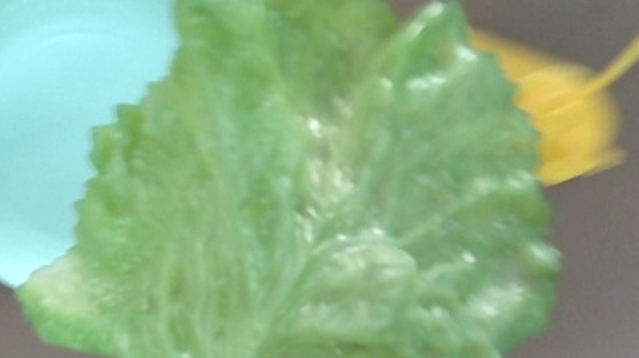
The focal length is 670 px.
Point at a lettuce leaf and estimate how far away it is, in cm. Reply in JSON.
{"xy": [312, 234], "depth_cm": 14.7}
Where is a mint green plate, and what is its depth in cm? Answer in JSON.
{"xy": [26, 57], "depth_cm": 36.5}
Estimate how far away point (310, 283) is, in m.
0.148
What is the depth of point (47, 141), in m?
0.388
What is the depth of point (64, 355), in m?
0.461
